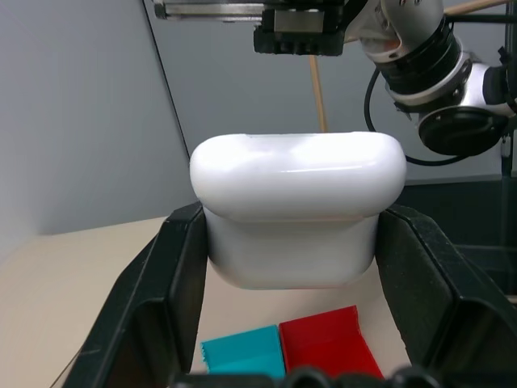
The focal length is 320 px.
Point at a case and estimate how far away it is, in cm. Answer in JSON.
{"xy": [297, 209], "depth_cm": 7.4}
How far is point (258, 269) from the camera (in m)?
0.091
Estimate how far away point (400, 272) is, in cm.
7.8
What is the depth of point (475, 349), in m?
0.060
